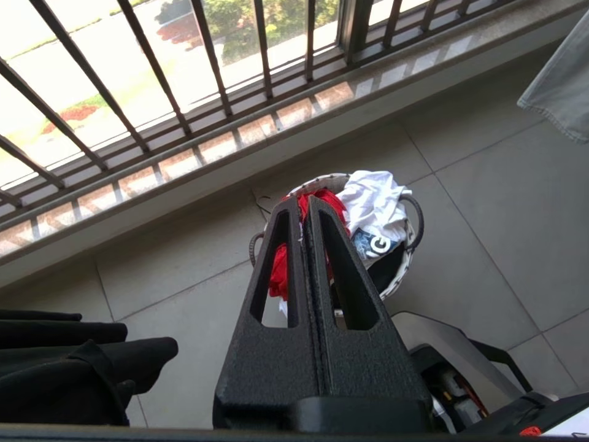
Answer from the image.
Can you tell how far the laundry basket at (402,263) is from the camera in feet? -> about 3.3 feet
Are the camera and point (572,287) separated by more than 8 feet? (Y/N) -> N
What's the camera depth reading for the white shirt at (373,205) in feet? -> about 3.5 feet
